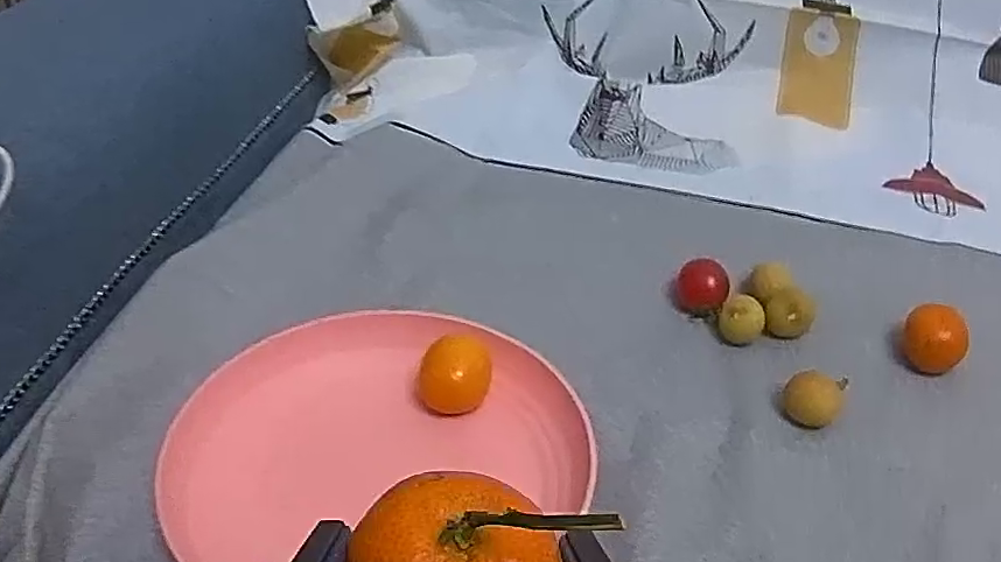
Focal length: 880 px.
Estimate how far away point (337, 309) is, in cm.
49.8
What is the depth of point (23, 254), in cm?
40.3
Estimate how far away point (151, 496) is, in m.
0.39
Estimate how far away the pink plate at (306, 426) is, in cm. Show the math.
Physical size ≈ 19.7 cm
Edge pixels: (154, 478), (570, 389)
Size in the image = sqrt((570 - 154)^2 + (478 - 389)^2) = 425 px
Distance from the camera = focal length * physical size / size in the image = 880 * 19.7 / 425 = 40.8 cm
